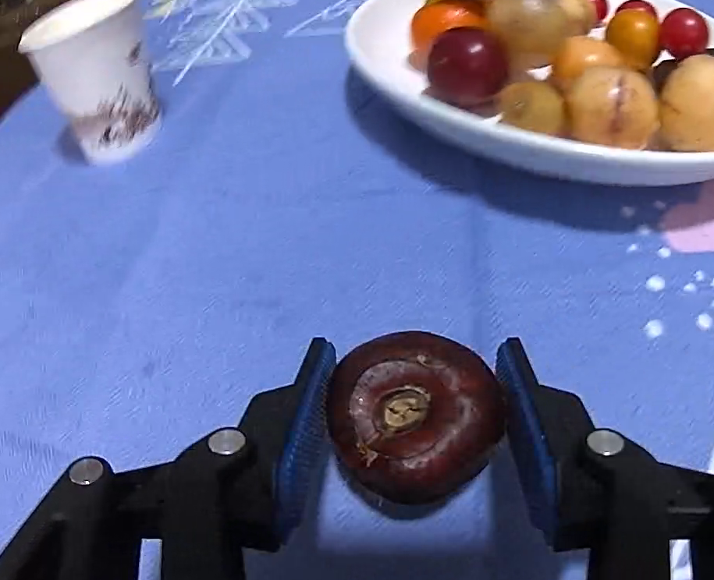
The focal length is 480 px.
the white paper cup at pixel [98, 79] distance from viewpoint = 20.1 cm
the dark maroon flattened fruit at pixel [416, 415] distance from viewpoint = 10.5 cm
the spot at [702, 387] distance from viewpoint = 12.5 cm
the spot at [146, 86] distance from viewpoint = 22.9 cm
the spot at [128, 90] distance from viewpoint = 21.7 cm
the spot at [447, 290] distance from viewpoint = 16.4 cm
